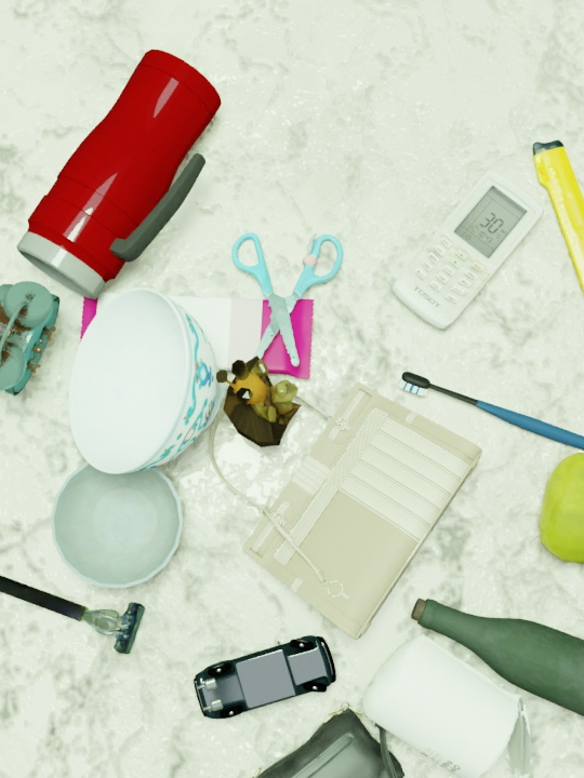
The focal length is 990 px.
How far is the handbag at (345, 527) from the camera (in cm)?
80.7
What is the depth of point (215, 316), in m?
0.829
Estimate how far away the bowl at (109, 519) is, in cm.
80.9
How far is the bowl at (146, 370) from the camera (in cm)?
78.0
